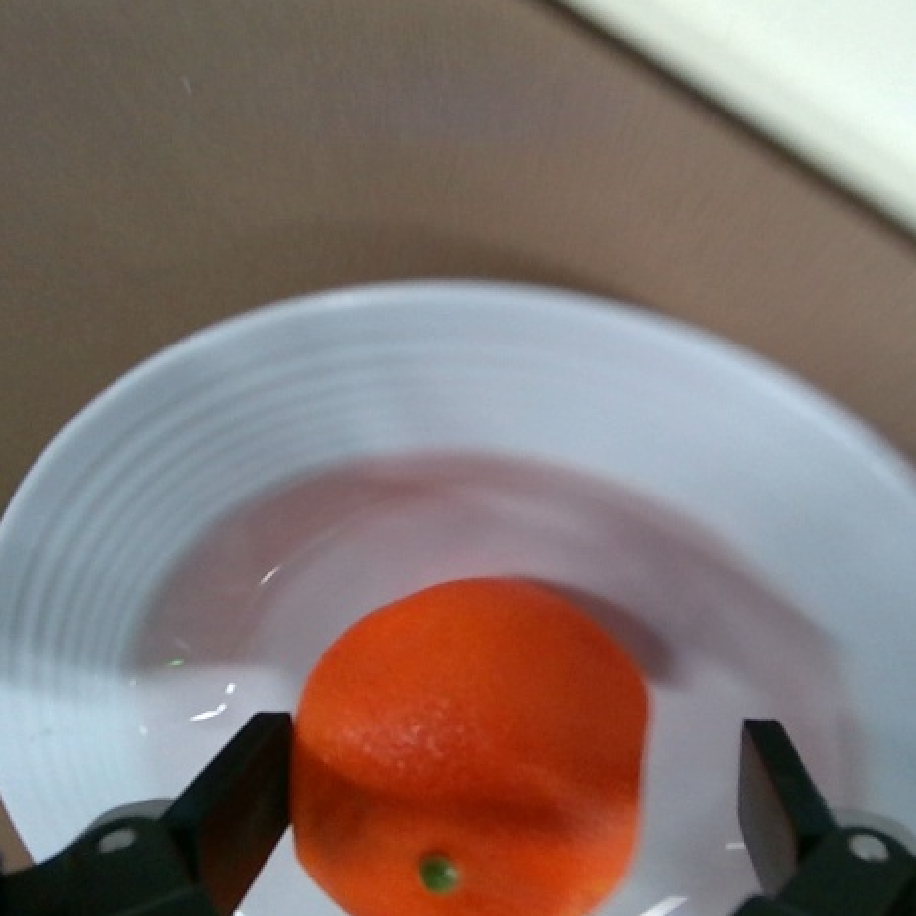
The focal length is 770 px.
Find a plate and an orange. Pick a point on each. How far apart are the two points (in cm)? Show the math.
Plate: at (859, 585), depth ≈ 14.0 cm
Orange: at (464, 753), depth ≈ 13.0 cm
Offset across the image ≈ 7.6 cm
Depth offset = 14.0 - 13.0 = 1.0 cm
Total distance = sqrt(offset across the image^2 + depth offset^2) = sqrt(7.6^2 + 1.0^2) = 7.7 cm
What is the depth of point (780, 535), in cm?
13.9
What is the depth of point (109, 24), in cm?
13.7
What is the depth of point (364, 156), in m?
0.141
